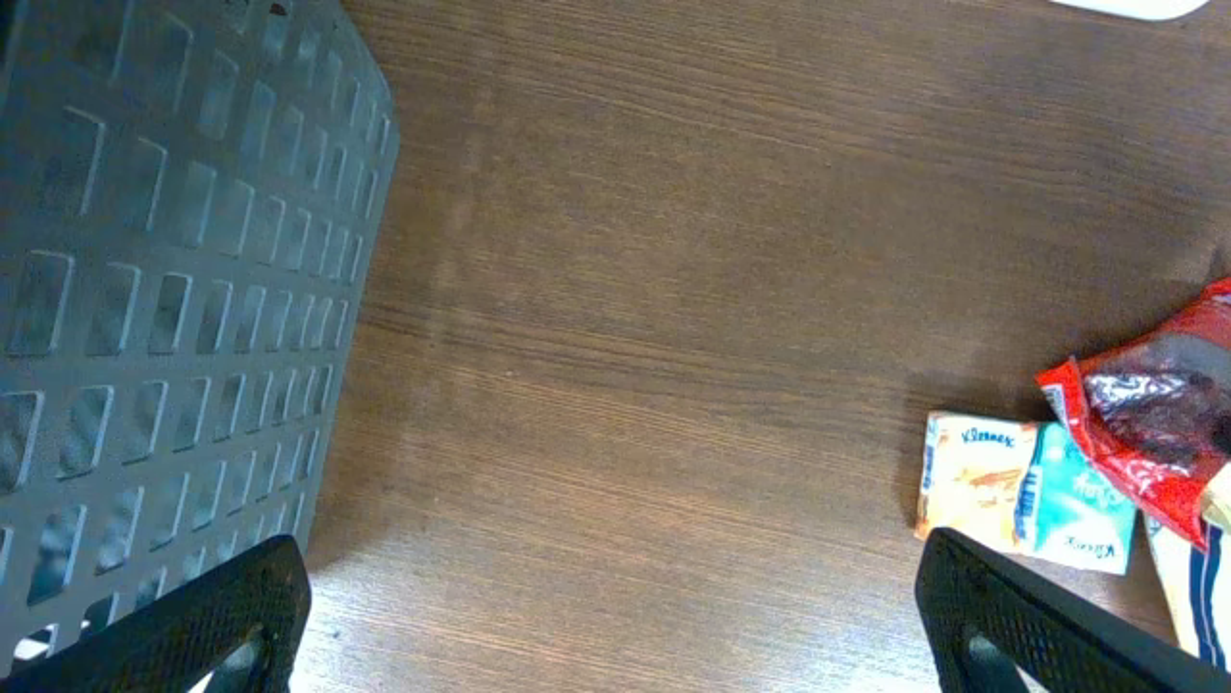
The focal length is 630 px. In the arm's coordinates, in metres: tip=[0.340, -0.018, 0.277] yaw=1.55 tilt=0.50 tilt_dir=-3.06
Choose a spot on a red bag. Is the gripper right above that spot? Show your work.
Red bag: pixel (1139, 397)
Spot straight below the gripper: (639, 422)
Gap right in the picture ≈ 0.265 m
Gap up in the picture ≈ 0.021 m
Picture right, in the arm's axes = (cos(yaw), sin(yaw)) = (cos(1.55), sin(1.55)) = (0.021, 1.000)
Picture up, in the arm's axes = (-sin(yaw), cos(yaw)) = (-1.000, 0.021)
Move = gap right × picture right + gap up × picture up = 0.265 × (0.021, 1.000) + 0.021 × (-1.000, 0.021) = (-0.015, 0.265) m
Goal = tip + move = (0.340, -0.018) + (-0.015, 0.265) = (0.325, 0.247) m
Length of the move = √((-0.015)² + 0.265²) = 0.265 m
Lined up (within 0.02 m)? 0.265 ≥ 0.02, so no
